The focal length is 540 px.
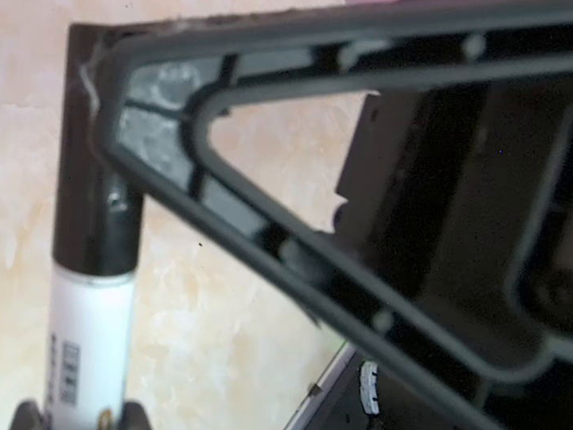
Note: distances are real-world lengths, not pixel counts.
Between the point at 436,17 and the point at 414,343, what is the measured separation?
0.042 metres

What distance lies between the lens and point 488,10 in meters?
0.080

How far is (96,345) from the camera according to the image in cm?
7.8

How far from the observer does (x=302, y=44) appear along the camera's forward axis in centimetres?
7.5

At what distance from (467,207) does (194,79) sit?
0.161 feet

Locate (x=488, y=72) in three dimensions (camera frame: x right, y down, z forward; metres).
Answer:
(0.024, -0.018, 0.082)

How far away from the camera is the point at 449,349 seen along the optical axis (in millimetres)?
90

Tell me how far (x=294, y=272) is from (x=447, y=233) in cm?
3.0

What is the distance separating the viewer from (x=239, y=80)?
7.5cm

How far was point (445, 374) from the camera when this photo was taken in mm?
93

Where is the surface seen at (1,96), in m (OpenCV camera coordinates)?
(-0.166, -0.064, 0.289)

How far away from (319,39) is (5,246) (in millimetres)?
258

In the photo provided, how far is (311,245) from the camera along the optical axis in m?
0.083

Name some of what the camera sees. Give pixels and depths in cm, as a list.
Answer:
- held pen (88,345): 7.8 cm

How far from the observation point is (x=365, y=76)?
0.079 m
